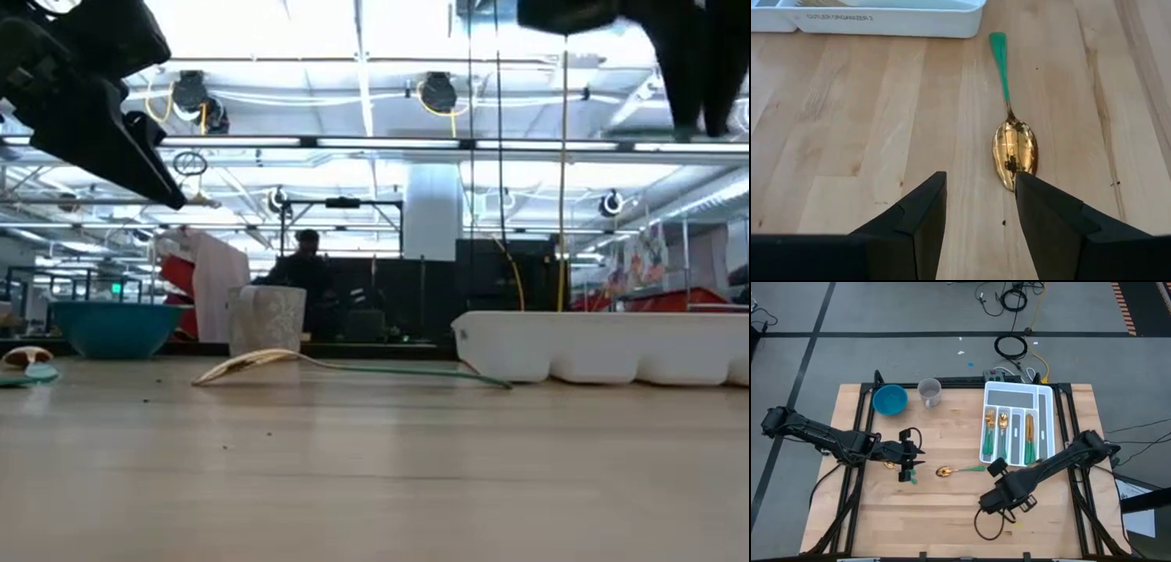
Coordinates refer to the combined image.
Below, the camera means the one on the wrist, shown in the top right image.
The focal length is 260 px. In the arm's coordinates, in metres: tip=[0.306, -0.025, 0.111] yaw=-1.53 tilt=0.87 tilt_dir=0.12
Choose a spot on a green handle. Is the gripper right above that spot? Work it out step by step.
Green handle: at (1000, 56)
Spot straight below the gripper: (986, 233)
Offset right in the image ≈ 0.026 m
Offset up in the image ≈ 0.194 m
Image right, in the arm's axes = (cos(yaw), sin(yaw)) = (cos(-1.53), sin(-1.53)) = (0.041, -0.999)
Image up, in the arm's axes = (-sin(yaw), cos(yaw)) = (0.999, 0.041)
Move = offset right × image right + offset up × image up = 0.026 × (0.041, -0.999) + 0.194 × (0.999, 0.041) = (0.195, -0.018) m
Target = tip + move = (0.306, -0.025) + (0.195, -0.018) = (0.501, -0.043) m
Distance to move = √(0.195² + (-0.018)²) = 0.196 m
Lined up (within 0.02 m)? 0.196 ≥ 0.02, so no
